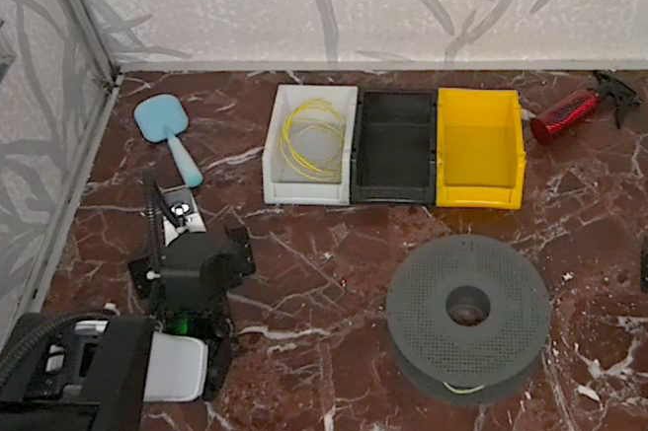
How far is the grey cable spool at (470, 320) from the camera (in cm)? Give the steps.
Real size ≈ 21.1 cm
Endpoints: (470, 233), (470, 406)
Size in the image = 406 − 233 = 173 px
Focal length ≈ 730 px
Depth = focal length × real size / size in the image = 730 × 21.1 / 173 = 89.0 cm
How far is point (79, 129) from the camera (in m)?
1.205
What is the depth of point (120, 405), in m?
0.476
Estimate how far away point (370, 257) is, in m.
1.009
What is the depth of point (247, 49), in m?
1.249
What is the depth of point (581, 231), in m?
1.038
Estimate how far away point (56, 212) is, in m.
1.112
